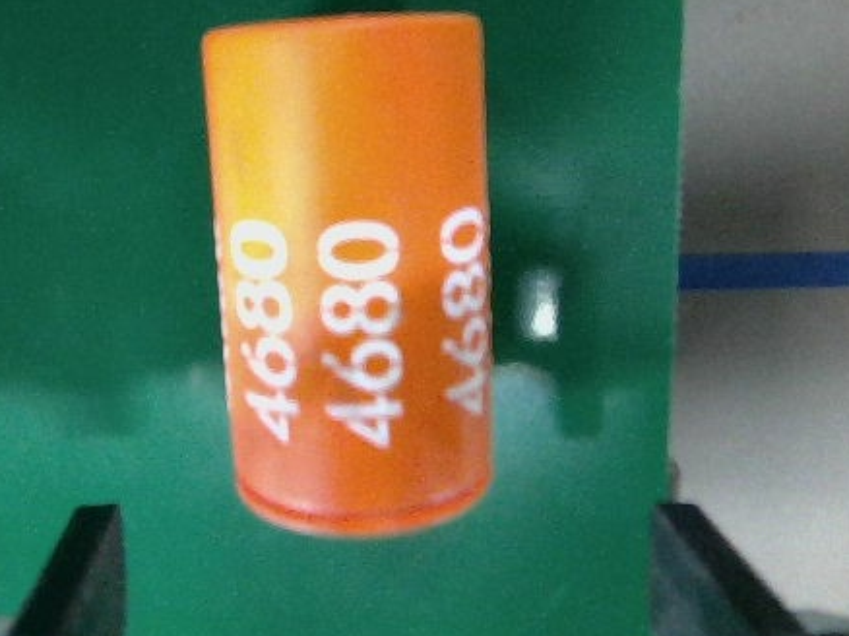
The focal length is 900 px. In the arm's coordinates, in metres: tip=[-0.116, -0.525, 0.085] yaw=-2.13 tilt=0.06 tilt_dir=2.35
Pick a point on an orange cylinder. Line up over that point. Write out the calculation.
Orange cylinder: pixel (349, 274)
Spot straight below the gripper: (384, 467)
Error right in the image ≈ -0.007 m
Error up in the image ≈ 0.049 m
Image right, in the arm's axes = (cos(yaw), sin(yaw)) = (cos(-2.13), sin(-2.13)) = (-0.531, -0.848)
Image up, in the arm's axes = (-sin(yaw), cos(yaw)) = (0.848, -0.531)
Move = error right · image right + error up · image up = -0.007 · (-0.531, -0.848) + 0.049 · (0.848, -0.531) = (0.045, -0.020) m
Goal = tip + move = (-0.116, -0.525) + (0.045, -0.020) = (-0.071, -0.545) m
Distance to move = √(0.045² + (-0.020)²) = 0.049 m
Lined up to begin with (within 0.02 m)? 0.049 ≥ 0.02, so no
